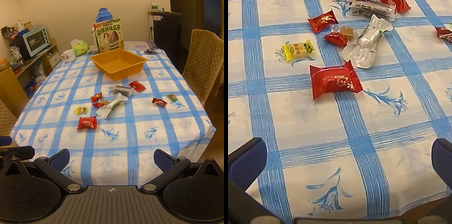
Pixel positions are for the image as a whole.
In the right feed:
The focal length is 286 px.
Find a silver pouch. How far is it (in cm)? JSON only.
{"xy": [367, 41], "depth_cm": 44.9}
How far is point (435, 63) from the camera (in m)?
0.474
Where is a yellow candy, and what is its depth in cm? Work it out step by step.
Pixel: (299, 50)
Endpoints: (282, 53), (313, 47)
Apparent span = √((313 - 282)² + (53 - 47)²) = 32 px
True span ≈ 4.9 cm
Distance = focal length · true span / apparent span = 286 · 4.9 / 32 = 43.8 cm
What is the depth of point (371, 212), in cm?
31.4
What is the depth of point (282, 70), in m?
0.408
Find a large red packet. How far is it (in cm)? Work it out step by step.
Pixel: (335, 81)
Endpoints: (311, 83), (358, 78)
Apparent span = √((358 - 311)² + (83 - 78)²) = 47 px
True span ≈ 6.5 cm
Distance = focal length · true span / apparent span = 286 · 6.5 / 47 = 39.6 cm
